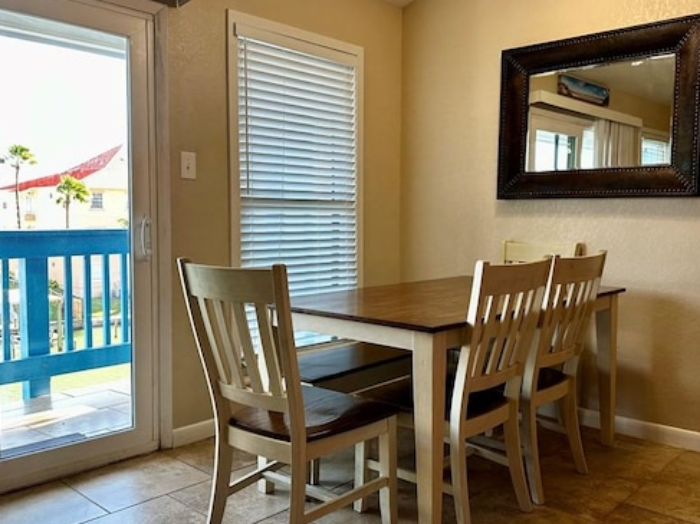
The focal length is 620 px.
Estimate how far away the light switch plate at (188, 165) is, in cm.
280.3
